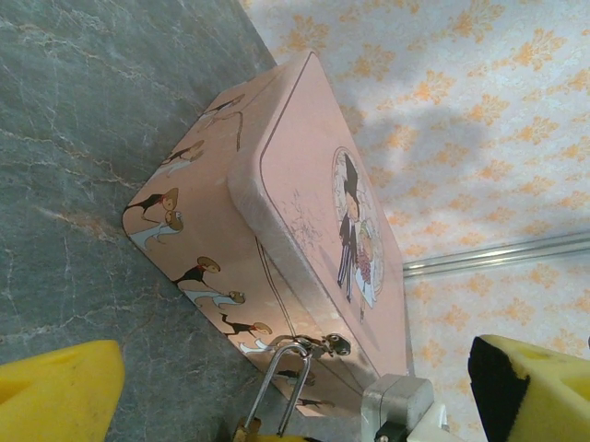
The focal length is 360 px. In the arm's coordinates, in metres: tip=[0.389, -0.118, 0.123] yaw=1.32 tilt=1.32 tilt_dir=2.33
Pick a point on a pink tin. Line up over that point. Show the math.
Pink tin: pixel (259, 216)
Where the gripper would land: (35, 378)
Gap right in the image ~ 0.025 m
Gap up in the image ~ 0.063 m
Image right, in the arm's axes = (cos(yaw), sin(yaw)) = (cos(1.32), sin(1.32)) = (0.248, 0.969)
Image up, in the arm's axes = (-sin(yaw), cos(yaw)) = (-0.969, 0.248)
Move = gap right * image right + gap up * image up = 0.025 * (0.248, 0.969) + 0.063 * (-0.969, 0.248) = (-0.055, 0.040) m
Goal = tip + move = (0.389, -0.118) + (-0.055, 0.040) = (0.334, -0.078) m
Length of the move = sqrt((-0.055)**2 + 0.040**2) = 0.068 m
Lined up to begin with (within 0.02 m)? 0.068 >= 0.02, so no
